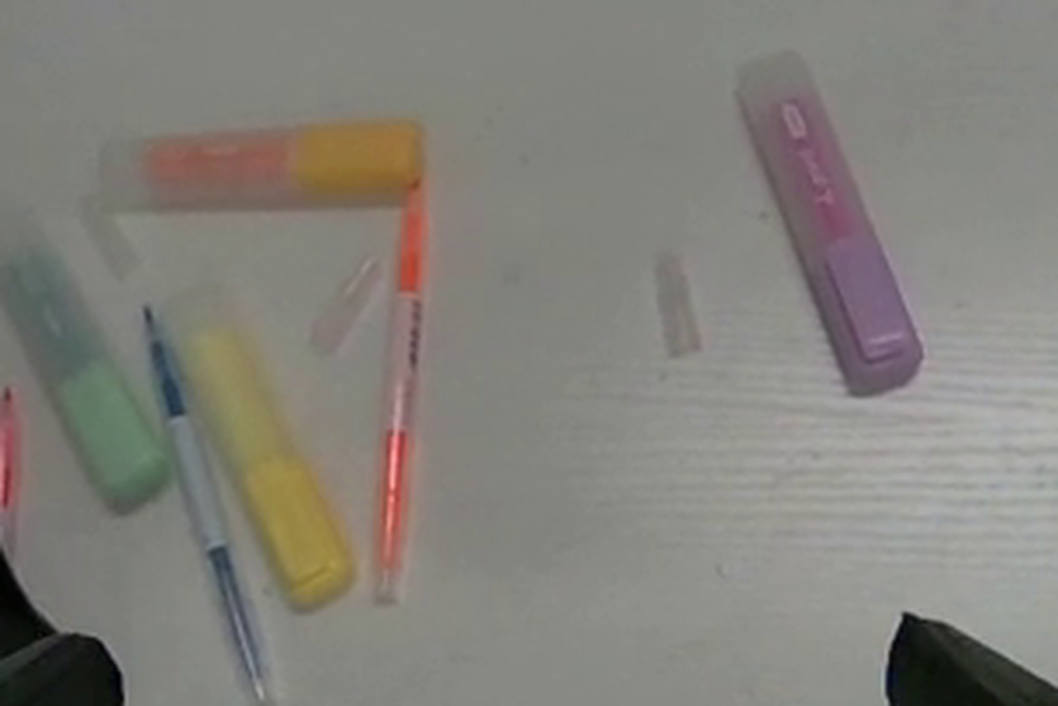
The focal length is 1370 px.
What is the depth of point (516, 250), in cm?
46.2
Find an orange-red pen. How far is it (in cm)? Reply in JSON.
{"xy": [399, 389], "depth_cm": 45.1}
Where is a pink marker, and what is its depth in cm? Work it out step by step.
Pixel: (828, 271)
Edge pixels: (788, 240), (865, 211)
Apparent size = sqrt((865 - 788)^2 + (240 - 211)^2) = 82 px
Actual size: about 2.6 cm
Depth = focal length * actual size / apparent size = 1370 * 2.6 / 82 = 43.4 cm
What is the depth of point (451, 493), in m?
0.443
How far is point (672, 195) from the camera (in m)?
0.458
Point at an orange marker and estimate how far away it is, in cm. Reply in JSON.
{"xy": [264, 160], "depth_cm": 47.0}
